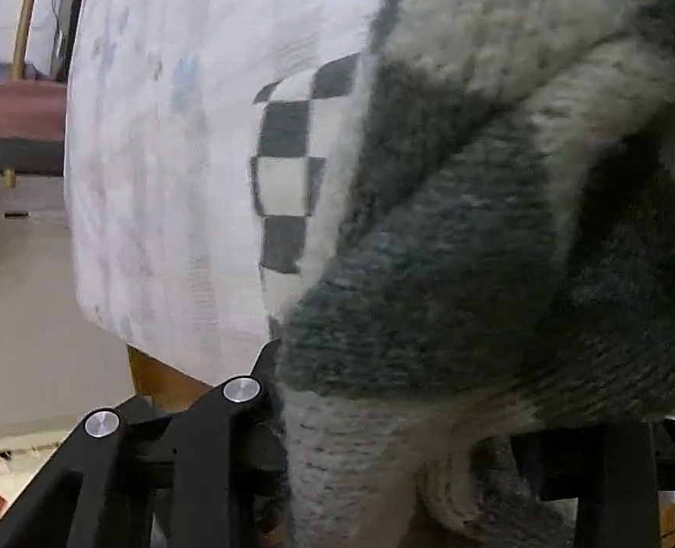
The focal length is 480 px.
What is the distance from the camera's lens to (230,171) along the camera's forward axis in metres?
0.537

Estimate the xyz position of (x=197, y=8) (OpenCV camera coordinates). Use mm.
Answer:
(-210, -358, 575)

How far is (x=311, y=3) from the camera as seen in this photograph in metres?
0.406

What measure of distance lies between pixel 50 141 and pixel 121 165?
103.2 centimetres

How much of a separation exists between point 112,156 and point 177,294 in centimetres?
36.5

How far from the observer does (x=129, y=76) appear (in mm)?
767

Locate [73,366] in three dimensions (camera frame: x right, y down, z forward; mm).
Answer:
(-1177, 456, 1868)

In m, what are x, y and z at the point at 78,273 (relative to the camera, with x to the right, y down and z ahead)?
(-0.640, 0.025, 1.056)

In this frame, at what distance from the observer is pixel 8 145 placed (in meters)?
1.404

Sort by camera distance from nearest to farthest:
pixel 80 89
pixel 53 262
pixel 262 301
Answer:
pixel 262 301 < pixel 80 89 < pixel 53 262

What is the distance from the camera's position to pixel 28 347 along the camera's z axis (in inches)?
66.89

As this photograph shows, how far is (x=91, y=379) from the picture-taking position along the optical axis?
6.362 feet

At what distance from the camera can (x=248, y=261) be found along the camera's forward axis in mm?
527

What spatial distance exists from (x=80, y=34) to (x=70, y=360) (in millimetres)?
1409

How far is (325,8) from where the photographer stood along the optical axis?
1.287ft

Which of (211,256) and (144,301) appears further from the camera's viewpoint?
(144,301)

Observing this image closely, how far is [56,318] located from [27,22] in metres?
1.189

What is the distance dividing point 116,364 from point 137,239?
1502 mm

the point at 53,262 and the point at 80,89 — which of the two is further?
the point at 53,262

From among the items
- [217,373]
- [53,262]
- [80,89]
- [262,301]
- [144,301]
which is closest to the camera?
[262,301]

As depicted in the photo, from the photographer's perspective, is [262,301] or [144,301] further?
[144,301]

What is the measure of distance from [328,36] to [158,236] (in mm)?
444

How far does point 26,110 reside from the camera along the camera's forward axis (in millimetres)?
1424
